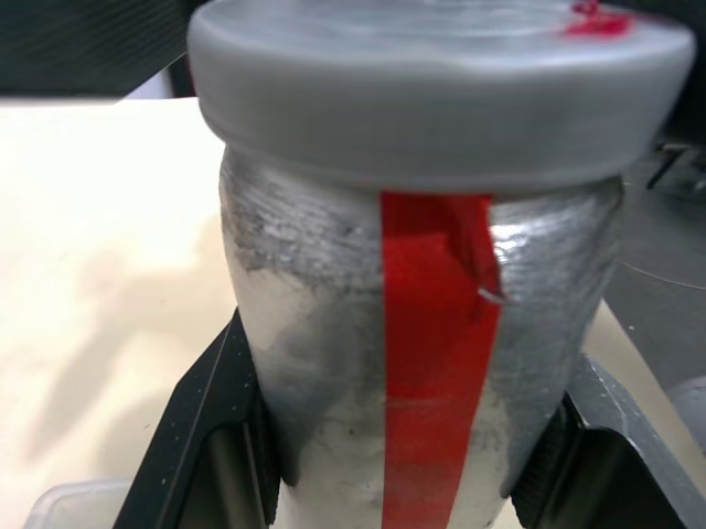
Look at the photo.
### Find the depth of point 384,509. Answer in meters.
Somewhere near 0.065 m.

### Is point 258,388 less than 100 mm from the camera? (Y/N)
Y.

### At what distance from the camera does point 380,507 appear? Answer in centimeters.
Its depth is about 6.5 cm.

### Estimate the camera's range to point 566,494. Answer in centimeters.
Around 6.5 cm.

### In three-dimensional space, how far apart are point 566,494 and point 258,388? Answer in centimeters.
I'd say 4.9 cm.

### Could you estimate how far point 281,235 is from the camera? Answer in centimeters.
It's roughly 5.3 cm from the lens.

